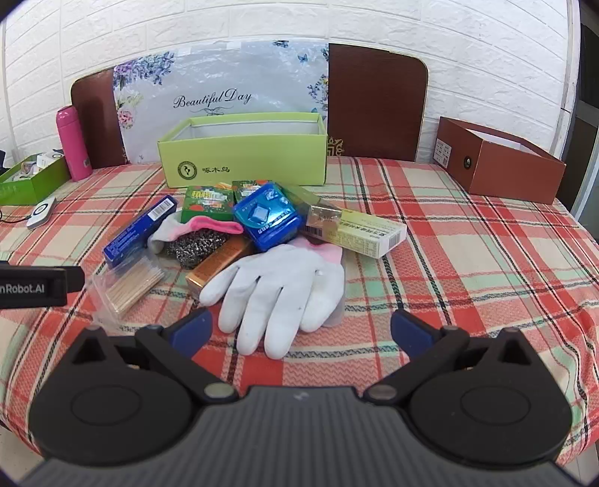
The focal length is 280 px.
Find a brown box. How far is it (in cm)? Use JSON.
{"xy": [502, 161], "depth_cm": 40.5}
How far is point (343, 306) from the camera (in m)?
0.264
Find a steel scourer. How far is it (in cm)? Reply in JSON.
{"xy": [197, 244], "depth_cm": 27.6}
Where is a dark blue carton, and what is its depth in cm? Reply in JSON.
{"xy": [140, 232], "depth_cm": 27.5}
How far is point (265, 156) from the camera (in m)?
0.419
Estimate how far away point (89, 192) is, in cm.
45.4
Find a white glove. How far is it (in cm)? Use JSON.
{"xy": [285, 292], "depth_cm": 23.4}
